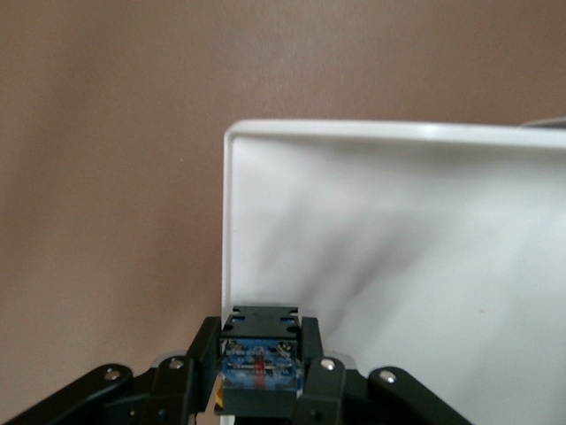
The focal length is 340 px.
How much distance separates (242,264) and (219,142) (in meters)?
0.110

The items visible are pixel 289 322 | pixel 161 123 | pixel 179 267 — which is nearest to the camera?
pixel 289 322

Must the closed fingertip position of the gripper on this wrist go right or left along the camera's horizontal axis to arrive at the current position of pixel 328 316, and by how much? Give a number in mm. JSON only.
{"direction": "right", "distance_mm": 32}

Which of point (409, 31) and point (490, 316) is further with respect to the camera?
point (409, 31)

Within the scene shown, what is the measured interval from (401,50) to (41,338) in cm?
35.6

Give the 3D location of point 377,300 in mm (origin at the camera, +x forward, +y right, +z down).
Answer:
(166, 45, 42)

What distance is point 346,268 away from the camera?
0.532 feet

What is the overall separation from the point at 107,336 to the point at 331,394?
246 millimetres

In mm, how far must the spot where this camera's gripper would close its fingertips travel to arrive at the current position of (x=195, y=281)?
117

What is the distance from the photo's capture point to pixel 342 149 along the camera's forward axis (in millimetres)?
150

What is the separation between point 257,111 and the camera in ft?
0.768

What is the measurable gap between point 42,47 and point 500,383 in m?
0.352

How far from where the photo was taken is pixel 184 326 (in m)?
0.274

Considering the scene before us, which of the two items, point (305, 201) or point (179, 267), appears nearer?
point (305, 201)

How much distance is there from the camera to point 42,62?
0.771 feet

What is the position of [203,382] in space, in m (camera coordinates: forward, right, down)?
(0.126, -0.030, 0.063)

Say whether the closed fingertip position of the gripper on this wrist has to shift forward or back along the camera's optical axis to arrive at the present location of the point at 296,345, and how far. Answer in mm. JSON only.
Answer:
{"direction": "back", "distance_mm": 26}

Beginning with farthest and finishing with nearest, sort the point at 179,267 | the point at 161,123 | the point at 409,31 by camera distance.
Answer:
the point at 179,267
the point at 161,123
the point at 409,31

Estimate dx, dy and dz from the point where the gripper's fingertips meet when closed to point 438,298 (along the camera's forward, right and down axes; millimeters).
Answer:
(2, 85, -19)

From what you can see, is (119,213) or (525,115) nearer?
(525,115)

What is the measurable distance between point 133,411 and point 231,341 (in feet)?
0.138

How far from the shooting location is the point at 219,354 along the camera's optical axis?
14.6cm

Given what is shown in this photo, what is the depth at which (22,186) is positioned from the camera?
0.256 m

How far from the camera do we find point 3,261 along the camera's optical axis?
271mm

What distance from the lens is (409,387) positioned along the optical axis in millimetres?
103

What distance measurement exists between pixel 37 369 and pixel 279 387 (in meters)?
0.275

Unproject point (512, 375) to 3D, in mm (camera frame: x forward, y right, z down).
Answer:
(177, 119, 85)
